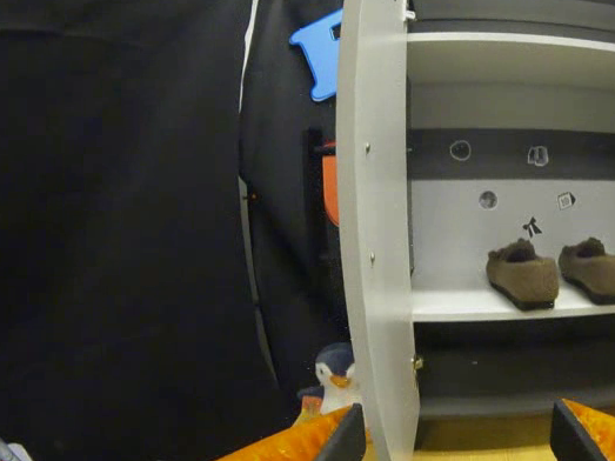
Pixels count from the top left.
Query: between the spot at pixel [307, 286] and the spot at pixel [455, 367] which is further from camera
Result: The spot at pixel [307, 286].
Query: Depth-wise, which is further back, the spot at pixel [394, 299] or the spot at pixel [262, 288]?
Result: The spot at pixel [262, 288].
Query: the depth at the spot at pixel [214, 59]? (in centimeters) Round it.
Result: Roughly 93 centimetres.
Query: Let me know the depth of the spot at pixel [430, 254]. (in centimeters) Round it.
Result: Roughly 74 centimetres.
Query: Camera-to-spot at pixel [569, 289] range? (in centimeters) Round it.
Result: Roughly 48 centimetres.
